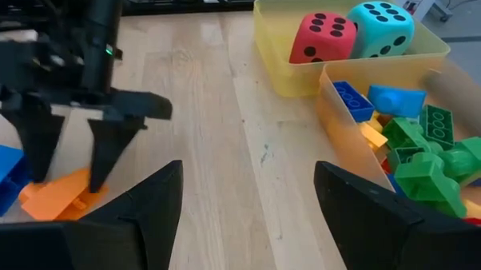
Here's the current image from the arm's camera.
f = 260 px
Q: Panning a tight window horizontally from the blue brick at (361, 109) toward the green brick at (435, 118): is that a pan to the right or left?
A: Right.
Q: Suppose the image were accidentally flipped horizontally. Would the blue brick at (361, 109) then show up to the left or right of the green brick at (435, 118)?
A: Right.
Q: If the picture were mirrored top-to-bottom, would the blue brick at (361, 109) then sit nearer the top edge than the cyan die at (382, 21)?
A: Yes.
